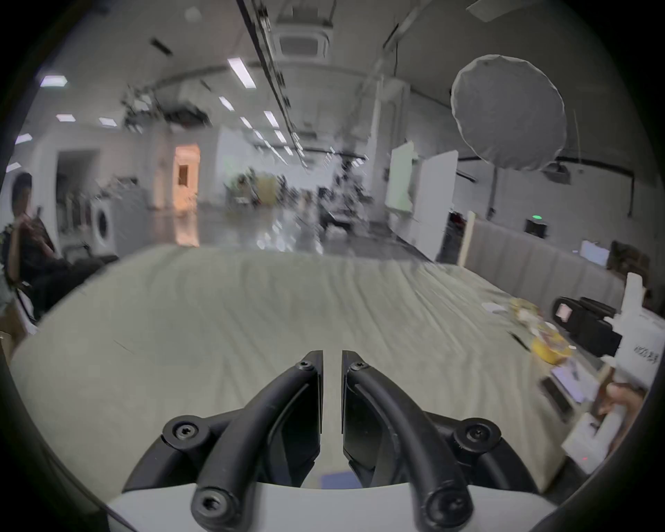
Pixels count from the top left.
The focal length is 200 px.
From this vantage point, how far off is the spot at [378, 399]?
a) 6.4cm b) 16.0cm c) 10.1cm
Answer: a
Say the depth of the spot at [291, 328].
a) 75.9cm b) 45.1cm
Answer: b
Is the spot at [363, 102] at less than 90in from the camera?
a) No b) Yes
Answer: a
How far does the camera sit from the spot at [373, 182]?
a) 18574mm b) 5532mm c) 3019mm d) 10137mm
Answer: b
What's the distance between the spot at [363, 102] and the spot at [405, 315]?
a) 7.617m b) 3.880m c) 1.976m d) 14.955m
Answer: a
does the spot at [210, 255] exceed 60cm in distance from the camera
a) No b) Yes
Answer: b
